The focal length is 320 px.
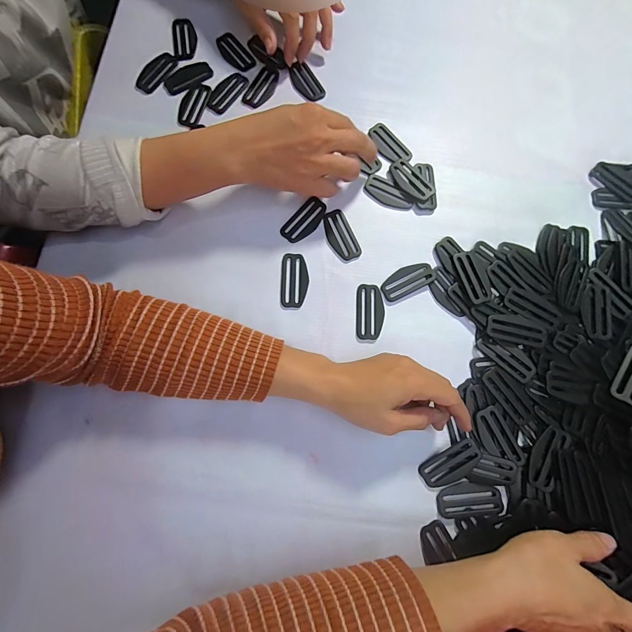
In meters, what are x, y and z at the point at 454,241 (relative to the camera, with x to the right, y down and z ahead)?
(0.154, -0.083, 0.360)

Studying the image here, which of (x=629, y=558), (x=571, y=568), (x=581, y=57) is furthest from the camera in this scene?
(x=581, y=57)

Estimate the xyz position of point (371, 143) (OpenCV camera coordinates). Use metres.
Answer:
(0.057, -0.175, 0.330)

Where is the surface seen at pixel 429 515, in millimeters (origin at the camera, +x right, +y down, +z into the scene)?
(108, 189, 307)

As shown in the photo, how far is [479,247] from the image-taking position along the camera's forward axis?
1.176 feet

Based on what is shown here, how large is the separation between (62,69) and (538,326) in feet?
2.12

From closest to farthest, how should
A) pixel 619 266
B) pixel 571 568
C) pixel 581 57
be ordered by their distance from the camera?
pixel 571 568 < pixel 619 266 < pixel 581 57

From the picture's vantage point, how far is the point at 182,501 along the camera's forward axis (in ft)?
0.99

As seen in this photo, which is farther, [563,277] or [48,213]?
[563,277]

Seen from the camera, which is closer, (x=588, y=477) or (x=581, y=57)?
(x=588, y=477)

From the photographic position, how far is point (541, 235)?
1.202 ft

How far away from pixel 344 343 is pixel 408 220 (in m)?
0.16

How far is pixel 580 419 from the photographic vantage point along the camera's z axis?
0.31m

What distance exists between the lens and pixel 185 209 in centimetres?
36.3

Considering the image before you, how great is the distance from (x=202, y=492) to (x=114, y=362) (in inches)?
5.76

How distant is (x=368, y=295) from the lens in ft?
1.15

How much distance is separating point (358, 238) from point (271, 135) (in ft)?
0.45

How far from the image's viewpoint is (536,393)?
0.32 m

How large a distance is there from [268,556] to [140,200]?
34.4 centimetres

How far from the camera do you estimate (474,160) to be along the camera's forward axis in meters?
0.40

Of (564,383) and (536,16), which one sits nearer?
(564,383)

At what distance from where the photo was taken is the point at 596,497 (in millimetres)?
288

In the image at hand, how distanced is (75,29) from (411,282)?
594 millimetres
